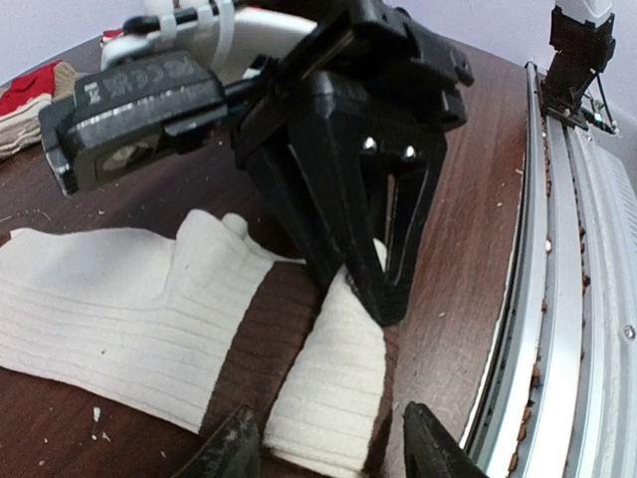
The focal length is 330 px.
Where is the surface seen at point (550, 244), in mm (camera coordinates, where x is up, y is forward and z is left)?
(3, 187, -147)

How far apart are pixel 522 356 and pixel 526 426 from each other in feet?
0.110

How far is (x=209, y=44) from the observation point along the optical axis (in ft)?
0.271

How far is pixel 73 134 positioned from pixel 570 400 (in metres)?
0.208

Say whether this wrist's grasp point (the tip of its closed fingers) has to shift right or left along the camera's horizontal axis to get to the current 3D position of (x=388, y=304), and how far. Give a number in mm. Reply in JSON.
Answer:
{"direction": "right", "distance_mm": 21}

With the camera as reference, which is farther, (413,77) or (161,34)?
(413,77)

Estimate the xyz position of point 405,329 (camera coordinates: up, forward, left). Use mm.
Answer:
(-35, 139, -34)

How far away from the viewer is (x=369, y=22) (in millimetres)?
80

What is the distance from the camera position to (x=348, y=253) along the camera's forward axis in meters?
0.112

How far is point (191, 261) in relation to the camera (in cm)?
13.6

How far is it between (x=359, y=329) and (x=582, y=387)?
0.402ft

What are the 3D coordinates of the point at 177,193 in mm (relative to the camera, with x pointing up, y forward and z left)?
(32, 179, 87)

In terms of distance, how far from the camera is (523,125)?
29.5cm

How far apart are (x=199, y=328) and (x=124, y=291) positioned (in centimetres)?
4.1

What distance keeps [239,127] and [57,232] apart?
0.415 ft

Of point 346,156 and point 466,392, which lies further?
point 466,392

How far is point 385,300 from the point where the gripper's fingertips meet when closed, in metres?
0.046

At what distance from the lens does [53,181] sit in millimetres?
179

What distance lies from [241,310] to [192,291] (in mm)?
22

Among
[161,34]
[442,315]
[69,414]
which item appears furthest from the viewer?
[442,315]

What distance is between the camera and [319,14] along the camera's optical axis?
109 mm

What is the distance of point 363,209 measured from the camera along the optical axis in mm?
107

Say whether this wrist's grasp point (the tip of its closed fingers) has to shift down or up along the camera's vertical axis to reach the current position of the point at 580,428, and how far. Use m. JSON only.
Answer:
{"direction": "down", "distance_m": 0.031}

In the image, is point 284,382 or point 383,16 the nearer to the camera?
point 383,16

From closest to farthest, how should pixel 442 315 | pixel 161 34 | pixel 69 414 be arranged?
pixel 161 34 → pixel 69 414 → pixel 442 315

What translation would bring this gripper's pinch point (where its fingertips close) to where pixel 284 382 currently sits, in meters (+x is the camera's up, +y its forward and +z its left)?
(0.002, 0.025, 0.017)

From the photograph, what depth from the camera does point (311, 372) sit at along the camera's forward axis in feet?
0.340
